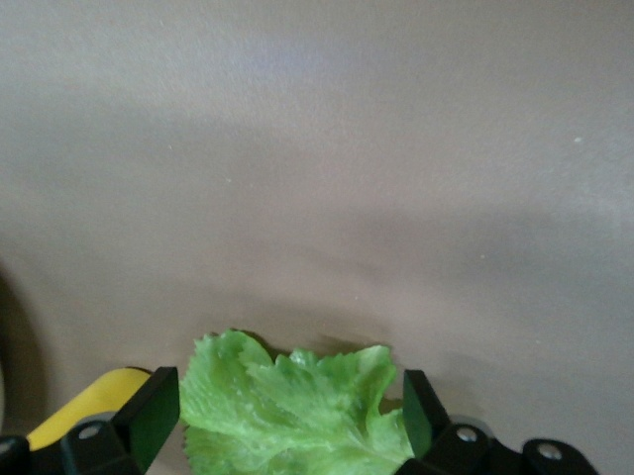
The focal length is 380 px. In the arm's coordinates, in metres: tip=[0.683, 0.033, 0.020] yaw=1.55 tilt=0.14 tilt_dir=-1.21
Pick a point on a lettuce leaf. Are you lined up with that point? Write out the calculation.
Lettuce leaf: pixel (295, 415)
Spot straight below the gripper: (295, 374)
Offset right in the picture ≈ -0.003 m
Offset up in the picture ≈ -0.023 m
Picture right, in the arm's axes = (cos(yaw), sin(yaw)) = (cos(1.55), sin(1.55)) = (0.021, 1.000)
Picture up, in the arm's axes = (-sin(yaw), cos(yaw)) = (-1.000, 0.021)
Move = offset right × picture right + offset up × picture up = -0.003 × (0.021, 1.000) + (-0.023) × (-1.000, 0.021) = (0.023, -0.003) m
New position = tip + move = (0.683, 0.033) + (0.023, -0.003) = (0.706, 0.030) m
Length of the move = √(0.023² + (-0.003)²) = 0.023 m
Lined up (within 0.02 m)? 0.023 ≥ 0.02, so no
